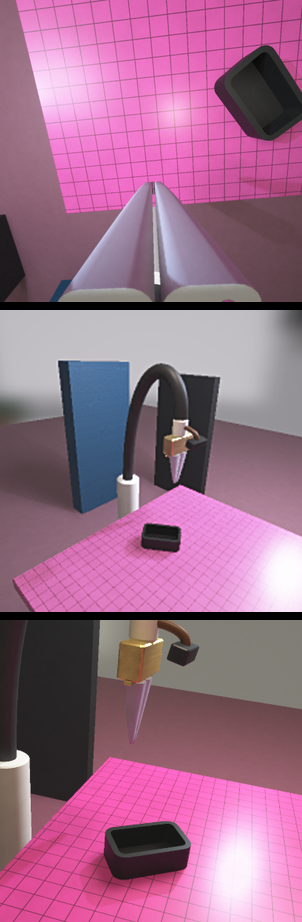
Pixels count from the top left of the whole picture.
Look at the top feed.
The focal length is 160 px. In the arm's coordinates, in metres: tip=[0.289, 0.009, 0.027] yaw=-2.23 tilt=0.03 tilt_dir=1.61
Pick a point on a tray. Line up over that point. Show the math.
Tray: at (261, 94)
Spot straight below the gripper: (153, 156)
Offset right in the picture ≈ 0.160 m
Offset up in the picture ≈ 0.086 m
Picture right, in the arm's axes = (cos(yaw), sin(yaw)) = (cos(-2.23), sin(-2.23)) = (-0.612, -0.790)
Picture up, in the arm's axes = (-sin(yaw), cos(yaw)) = (0.790, -0.612)
Move = offset right × picture right + offset up × picture up = 0.160 × (-0.612, -0.790) + 0.086 × (0.790, -0.612) = (-0.030, -0.179) m
Goal = tip + move = (0.289, 0.009) + (-0.030, -0.179) = (0.259, -0.170) m
Distance to move = √((-0.030)² + (-0.179)²) = 0.181 m
Lined up before moving (within 0.02 m)? 0.181 ≥ 0.02, so no
